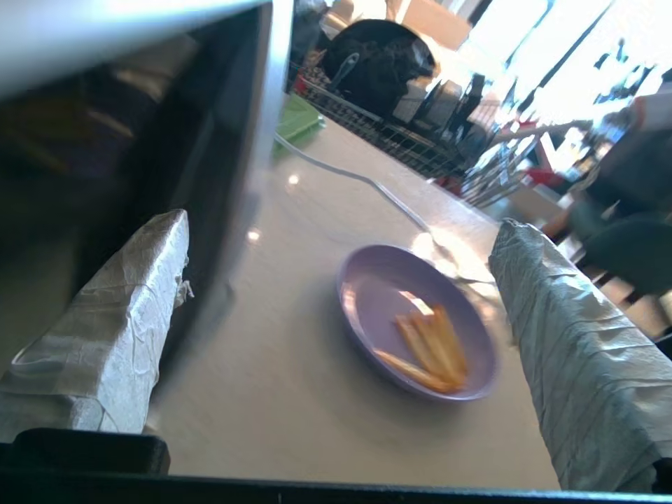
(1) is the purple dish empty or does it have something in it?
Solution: has something in it
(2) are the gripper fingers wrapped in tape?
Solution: yes, silvery tape
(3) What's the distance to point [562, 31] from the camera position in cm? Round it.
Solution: 393 centimeters
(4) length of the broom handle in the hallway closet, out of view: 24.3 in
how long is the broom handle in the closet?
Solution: The broom handle is 24.3 in long.
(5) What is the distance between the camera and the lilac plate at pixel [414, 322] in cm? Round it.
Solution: 50 centimeters
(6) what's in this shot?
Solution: A tilted, slightly blurry view of a countertop with a purple dish holding yellowish strips between two tape-wrapped gripper fingers, a dark opening on the left and clutter with a wire rack behind.
